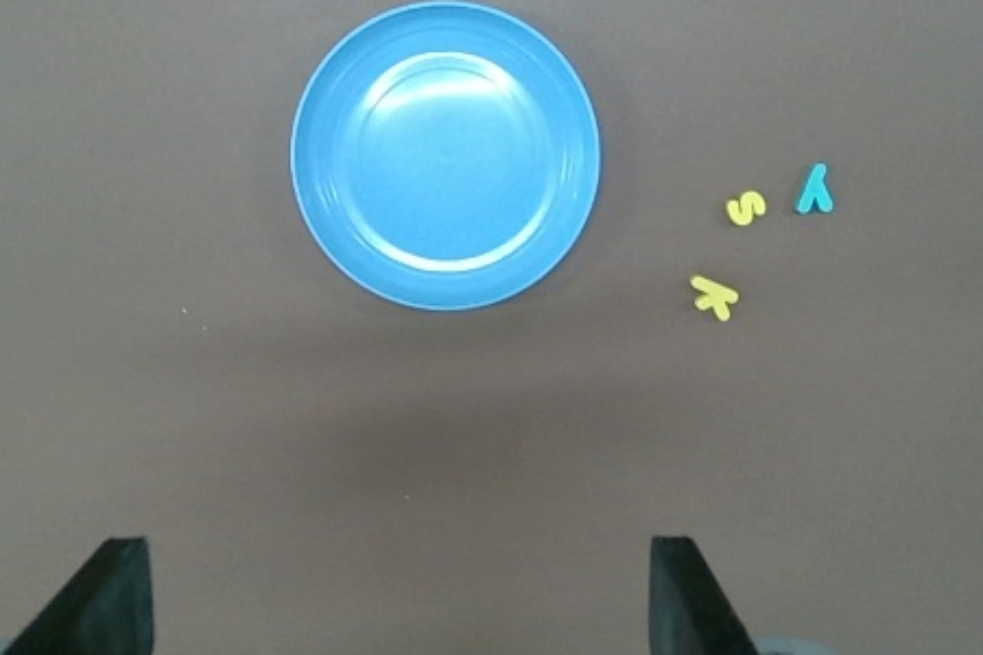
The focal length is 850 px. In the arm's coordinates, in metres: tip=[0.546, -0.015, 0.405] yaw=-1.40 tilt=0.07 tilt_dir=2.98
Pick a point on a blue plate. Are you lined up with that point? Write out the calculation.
Blue plate: at (446, 138)
Spot straight below the gripper: (456, 235)
Error right in the image ~ -0.005 m
Error up in the image ~ 0.064 m
Image right, in the arm's axes = (cos(yaw), sin(yaw)) = (cos(-1.40), sin(-1.40)) = (0.170, -0.985)
Image up, in the arm's axes = (-sin(yaw), cos(yaw)) = (0.985, 0.170)
Move = error right * image right + error up * image up = -0.005 * (0.170, -0.985) + 0.064 * (0.985, 0.170) = (0.062, 0.016) m
Goal = tip + move = (0.546, -0.015) + (0.062, 0.016) = (0.608, 0.001) m
Distance to move = sqrt(0.062**2 + 0.016**2) = 0.064 m
Lined up (within 0.02 m)? 0.064 >= 0.02, so no
